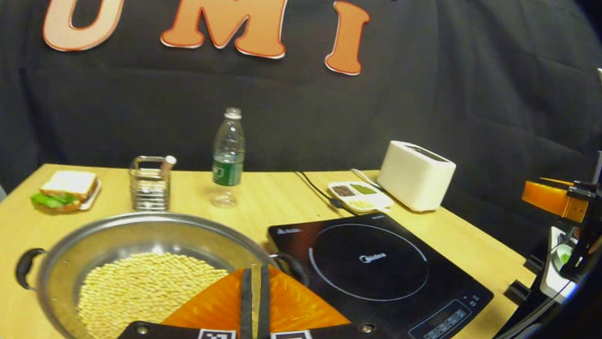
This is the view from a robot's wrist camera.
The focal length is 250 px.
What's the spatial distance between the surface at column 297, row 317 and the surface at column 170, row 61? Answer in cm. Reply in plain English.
The distance from the surface at column 297, row 317 to the surface at column 170, row 61 is 70.1 cm.
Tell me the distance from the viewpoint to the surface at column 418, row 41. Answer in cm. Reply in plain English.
The range from the camera to the surface at column 418, row 41 is 82.0 cm.
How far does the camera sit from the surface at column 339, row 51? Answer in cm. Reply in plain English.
Along the camera's viewing axis, the surface at column 339, row 51 is 72.1 cm out.
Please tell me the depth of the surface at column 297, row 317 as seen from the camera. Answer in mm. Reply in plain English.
The surface at column 297, row 317 has a depth from the camera of 93 mm.
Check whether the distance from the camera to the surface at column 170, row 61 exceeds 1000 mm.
Nope
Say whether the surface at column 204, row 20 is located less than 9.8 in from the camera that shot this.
Nope
